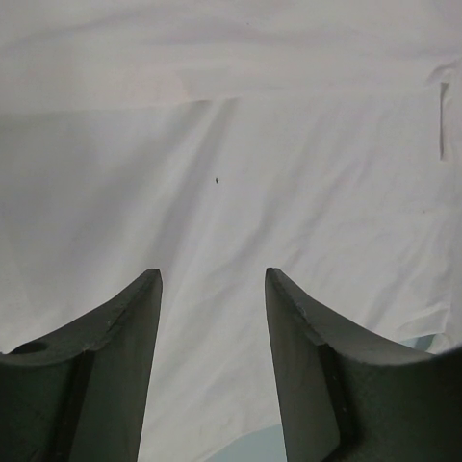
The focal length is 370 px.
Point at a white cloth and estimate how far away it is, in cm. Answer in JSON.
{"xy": [335, 192], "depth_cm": 27.2}
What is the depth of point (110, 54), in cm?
17.7
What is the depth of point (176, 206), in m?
0.204
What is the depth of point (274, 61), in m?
0.228
